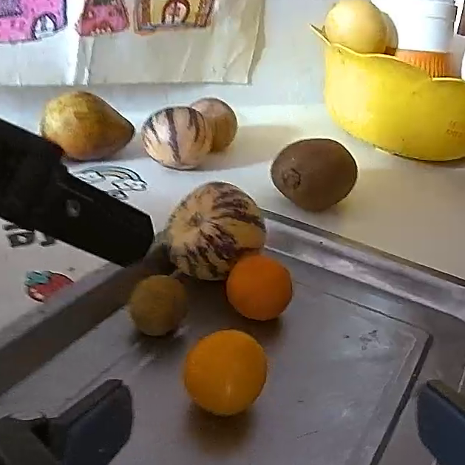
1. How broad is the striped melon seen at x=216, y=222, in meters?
0.052 meters.
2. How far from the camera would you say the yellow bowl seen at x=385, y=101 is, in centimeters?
45.7 centimeters.
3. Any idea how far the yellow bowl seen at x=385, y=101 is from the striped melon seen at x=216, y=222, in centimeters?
25.0 centimeters.
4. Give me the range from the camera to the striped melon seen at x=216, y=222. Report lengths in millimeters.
274 millimeters.
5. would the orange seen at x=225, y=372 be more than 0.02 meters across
Yes.
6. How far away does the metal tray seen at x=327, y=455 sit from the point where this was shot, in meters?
0.208 meters.
